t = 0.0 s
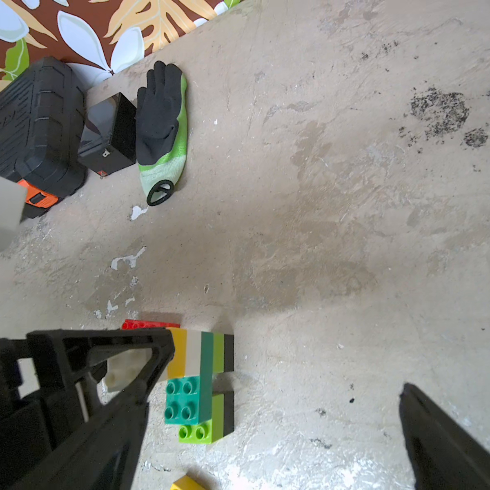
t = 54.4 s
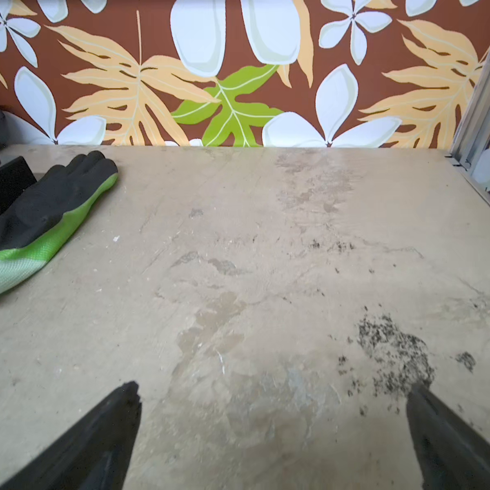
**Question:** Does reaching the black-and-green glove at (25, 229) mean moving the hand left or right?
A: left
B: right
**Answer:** A: left

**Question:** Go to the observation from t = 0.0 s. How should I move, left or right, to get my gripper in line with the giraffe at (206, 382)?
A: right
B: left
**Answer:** B: left

